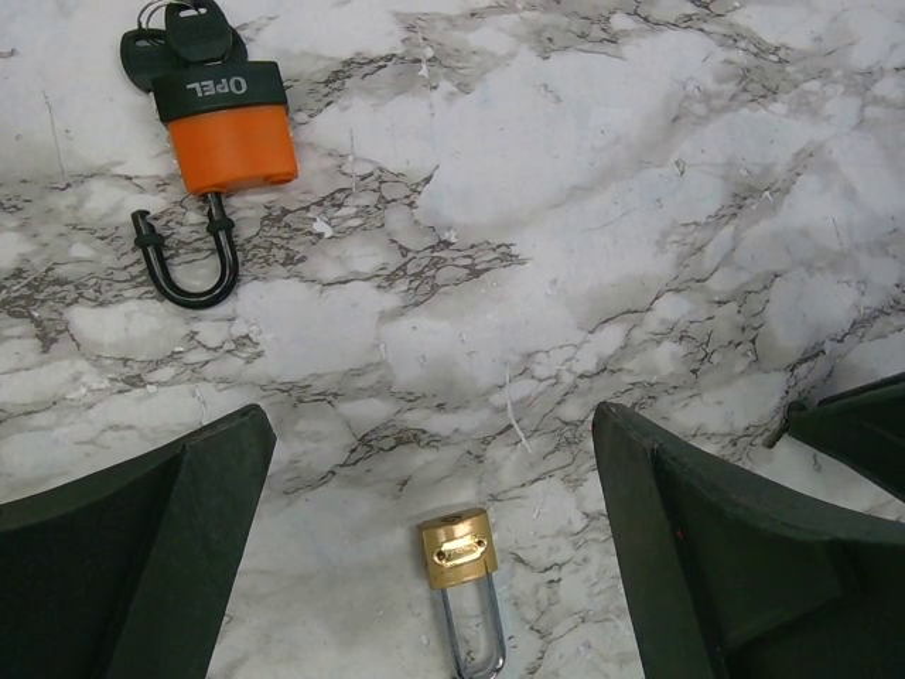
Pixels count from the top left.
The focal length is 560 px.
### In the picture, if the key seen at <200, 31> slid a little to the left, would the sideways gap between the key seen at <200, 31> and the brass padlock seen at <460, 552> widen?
yes

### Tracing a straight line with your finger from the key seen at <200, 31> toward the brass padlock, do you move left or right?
right

